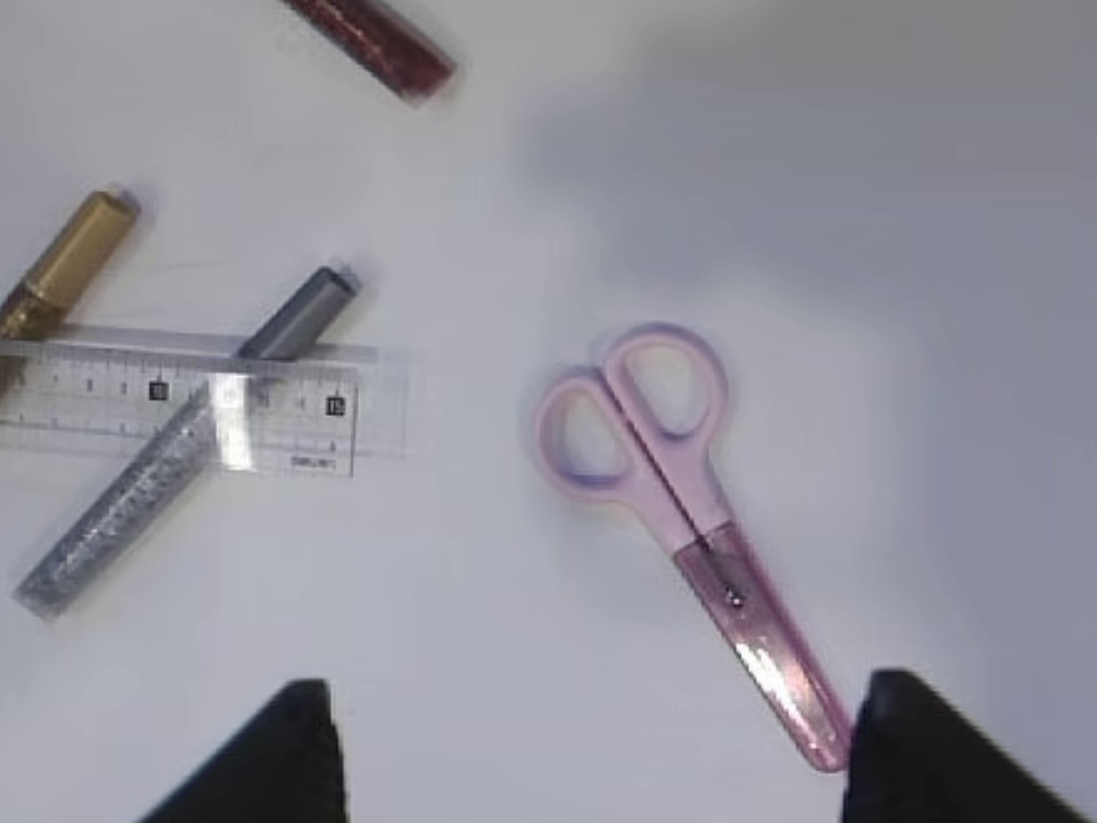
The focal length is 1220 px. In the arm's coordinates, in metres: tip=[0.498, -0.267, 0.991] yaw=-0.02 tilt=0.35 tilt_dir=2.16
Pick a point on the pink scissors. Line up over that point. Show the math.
Pink scissors: pixel (682, 501)
Going straight down, the gripper lands at: (729, 446)
Gap right in the image ≈ -0.011 m
Gap up in the image ≈ -0.014 m
Image right, in the arm's axes = (cos(yaw), sin(yaw)) = (cos(-0.02), sin(-0.02)) = (1.000, -0.020)
Image up, in the arm's axes = (-sin(yaw), cos(yaw)) = (0.020, 1.000)
Move = gap right × image right + gap up × image up = -0.011 × (1.000, -0.020) + (-0.014) × (0.020, 1.000) = (-0.011, -0.014) m
Goal = tip + move = (0.498, -0.267) + (-0.011, -0.014) = (0.487, -0.281) m
Length of the move = √((-0.011)² + (-0.014)²) = 0.018 m
Already lined up (within 0.02 m)? 0.018 < 0.02, so yes
